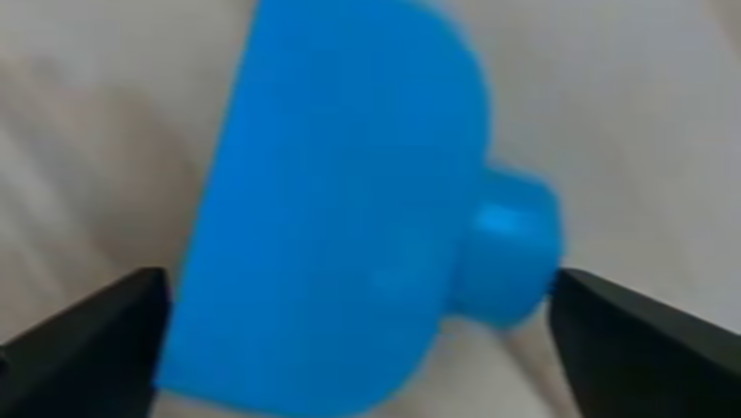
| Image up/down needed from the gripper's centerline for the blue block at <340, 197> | up |
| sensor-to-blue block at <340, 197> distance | 0.088 m |
